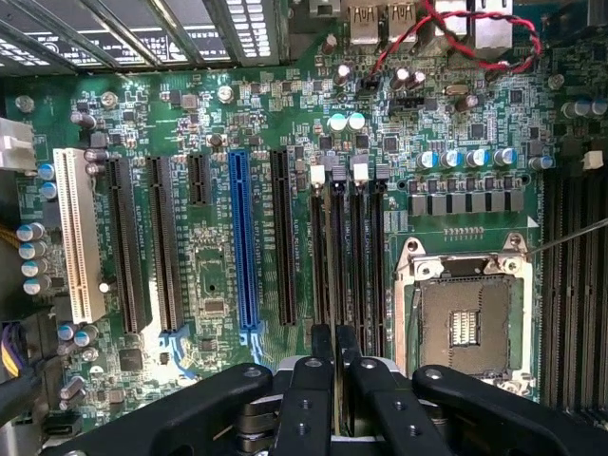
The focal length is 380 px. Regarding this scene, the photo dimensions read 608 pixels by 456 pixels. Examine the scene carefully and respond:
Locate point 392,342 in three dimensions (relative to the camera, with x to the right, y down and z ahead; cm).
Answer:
(4.9, 6.0, 20.5)

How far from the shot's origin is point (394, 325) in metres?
0.203

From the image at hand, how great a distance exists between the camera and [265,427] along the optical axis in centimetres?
10.0

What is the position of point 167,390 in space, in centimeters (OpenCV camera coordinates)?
(-7.5, 8.8, 20.5)

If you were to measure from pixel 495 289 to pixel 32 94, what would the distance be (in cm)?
26.2

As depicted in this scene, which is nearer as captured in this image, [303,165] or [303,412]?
[303,412]

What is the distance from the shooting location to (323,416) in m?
0.081

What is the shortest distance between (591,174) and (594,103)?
3.6 cm

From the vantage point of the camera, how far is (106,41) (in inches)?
7.35

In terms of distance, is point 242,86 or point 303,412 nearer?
point 303,412

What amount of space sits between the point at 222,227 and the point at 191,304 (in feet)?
0.149

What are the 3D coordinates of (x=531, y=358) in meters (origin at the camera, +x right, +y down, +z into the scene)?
(0.129, 0.072, 0.210)

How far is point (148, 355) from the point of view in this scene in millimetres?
203

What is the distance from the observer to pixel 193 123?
191 mm

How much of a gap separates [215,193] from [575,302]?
206 mm

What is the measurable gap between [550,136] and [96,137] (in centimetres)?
23.6

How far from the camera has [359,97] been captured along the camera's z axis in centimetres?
19.1

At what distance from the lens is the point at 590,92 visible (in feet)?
0.640

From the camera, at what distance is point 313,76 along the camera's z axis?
190 millimetres

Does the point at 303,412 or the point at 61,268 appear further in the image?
the point at 61,268

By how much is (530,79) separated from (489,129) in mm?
33
